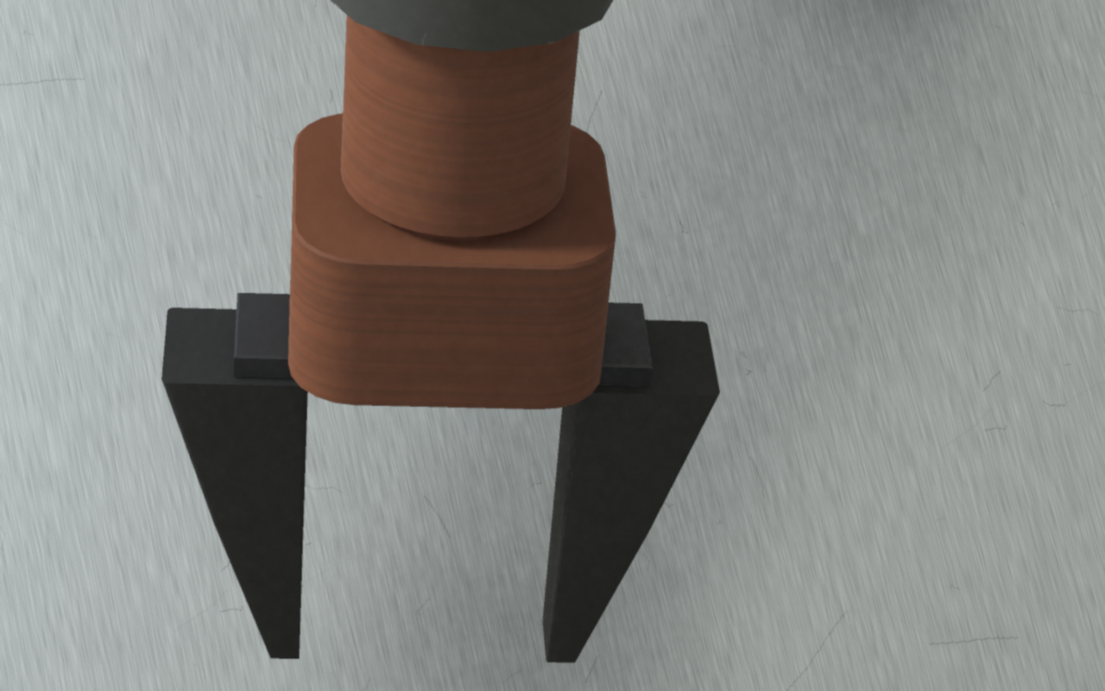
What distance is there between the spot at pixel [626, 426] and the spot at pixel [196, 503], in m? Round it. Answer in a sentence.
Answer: The distance from the spot at pixel [626, 426] to the spot at pixel [196, 503] is 0.39 m.
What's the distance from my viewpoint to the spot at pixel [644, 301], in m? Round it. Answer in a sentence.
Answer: From the viewpoint of this photo, the spot at pixel [644, 301] is 0.97 m away.
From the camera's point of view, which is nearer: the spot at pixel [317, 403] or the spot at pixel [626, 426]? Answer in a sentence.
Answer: From the camera's viewpoint, the closer of the spot at pixel [317, 403] and the spot at pixel [626, 426] is the spot at pixel [626, 426].
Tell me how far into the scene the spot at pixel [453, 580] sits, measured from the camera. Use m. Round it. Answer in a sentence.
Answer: The camera is separated from the spot at pixel [453, 580] by 0.95 m.
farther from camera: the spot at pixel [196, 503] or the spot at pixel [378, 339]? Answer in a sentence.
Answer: Ranking the spot at pixel [196, 503] and the spot at pixel [378, 339] by depth, the farther comes out as the spot at pixel [196, 503].
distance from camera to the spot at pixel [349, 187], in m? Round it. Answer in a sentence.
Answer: Measured from the camera, the spot at pixel [349, 187] is 0.55 m away.
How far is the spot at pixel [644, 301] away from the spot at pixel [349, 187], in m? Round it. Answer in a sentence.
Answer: The vector from the spot at pixel [644, 301] to the spot at pixel [349, 187] has a length of 0.42 m.
